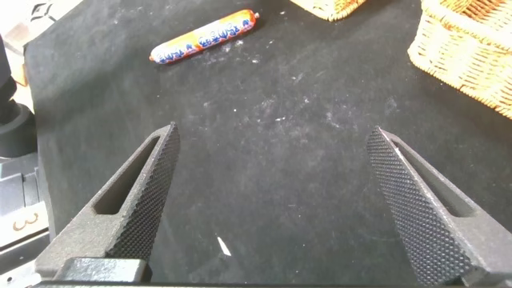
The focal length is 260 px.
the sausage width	27 mm
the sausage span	176 mm
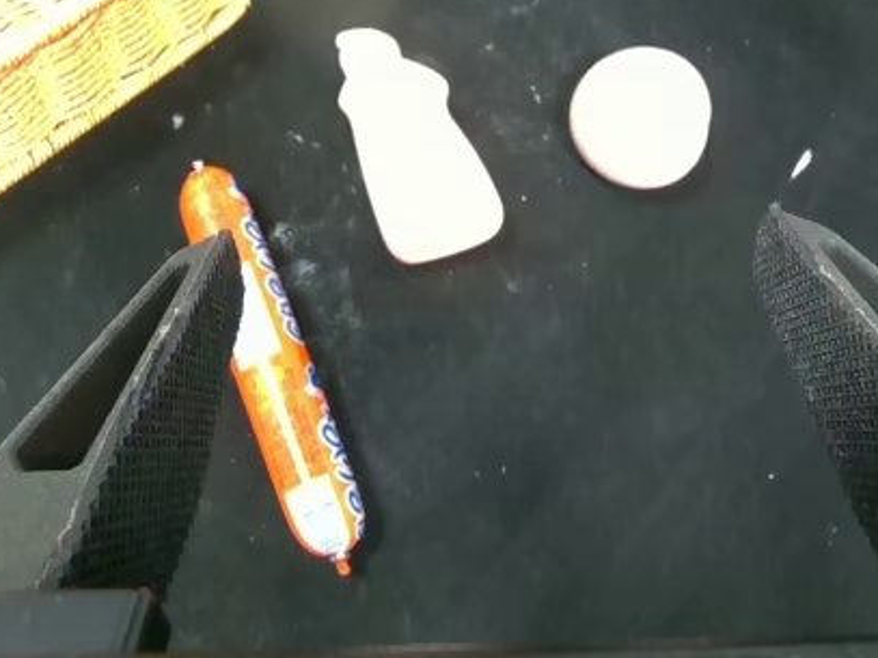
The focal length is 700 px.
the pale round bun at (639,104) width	66 mm
